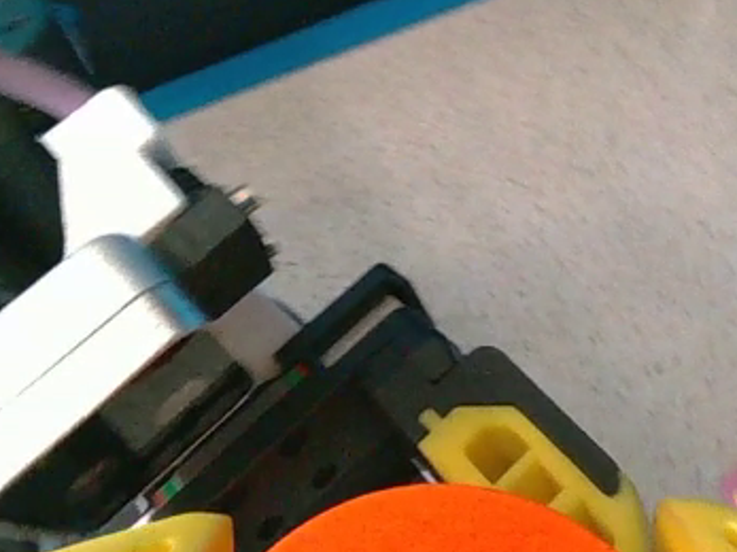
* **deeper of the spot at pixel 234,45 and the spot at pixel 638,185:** spot at pixel 234,45
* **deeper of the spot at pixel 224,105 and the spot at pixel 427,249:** spot at pixel 224,105
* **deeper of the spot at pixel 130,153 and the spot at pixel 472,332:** spot at pixel 472,332
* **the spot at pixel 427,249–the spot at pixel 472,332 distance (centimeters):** 7.5
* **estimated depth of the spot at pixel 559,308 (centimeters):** 49.6
